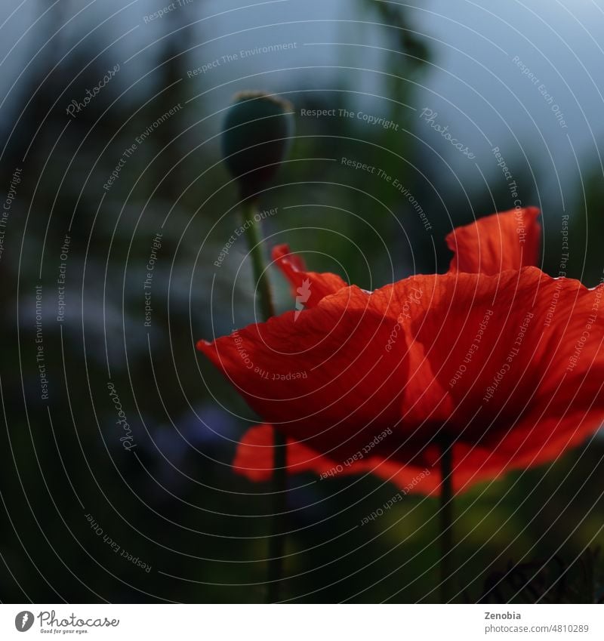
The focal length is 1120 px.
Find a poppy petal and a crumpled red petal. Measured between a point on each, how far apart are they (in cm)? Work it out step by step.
Poppy petal: at (322, 369), depth ≈ 18.2 cm
Crumpled red petal: at (497, 242), depth ≈ 20.0 cm
Gap in the image plane ≈ 3.8 cm
Depth gap = 20.0 − 18.2 = 1.8 cm
Total distance = √(gap in the image plane² + depth gap²) = √(3.8² + 1.8²) = 4.2 cm
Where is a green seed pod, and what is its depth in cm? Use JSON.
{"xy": [256, 139], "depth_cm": 19.5}
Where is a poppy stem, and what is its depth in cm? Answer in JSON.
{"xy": [278, 437], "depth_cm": 20.1}
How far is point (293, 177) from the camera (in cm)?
23.6
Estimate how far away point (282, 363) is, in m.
0.182
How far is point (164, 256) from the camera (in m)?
0.245
